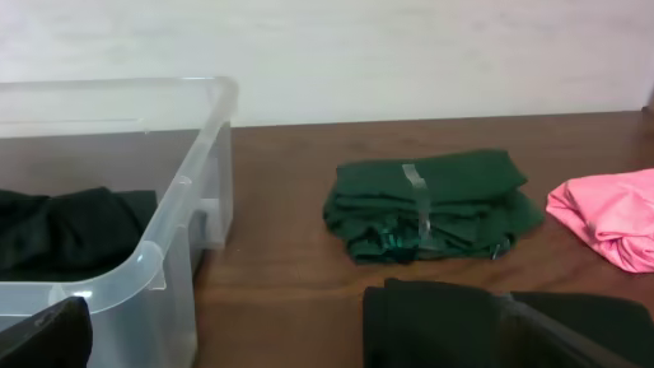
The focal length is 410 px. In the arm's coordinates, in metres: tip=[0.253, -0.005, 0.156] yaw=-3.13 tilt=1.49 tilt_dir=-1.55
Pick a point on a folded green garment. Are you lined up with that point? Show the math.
Folded green garment: pixel (430, 203)
Where the gripper would land, going straight down: below the picture
Offset right in the picture ≈ 0.104 m
Offset up in the picture ≈ 0.229 m
Picture right, in the arm's axes = (cos(yaw), sin(yaw)) = (cos(-3.13), sin(-3.13)) = (-1.000, -0.012)
Picture up, in the arm's axes = (-sin(yaw), cos(yaw)) = (0.012, -1.000)
Move = offset right × picture right + offset up × picture up = 0.104 × (-1.000, -0.012) + 0.229 × (0.012, -1.000) = (-0.101, -0.230) m
Target = tip + move = (0.253, -0.005) + (-0.101, -0.230) = (0.152, -0.235) m
Length of the move = √((-0.101)² + (-0.230)²) = 0.251 m
Lined up (within 0.02 m)? 0.251 ≥ 0.02, so no
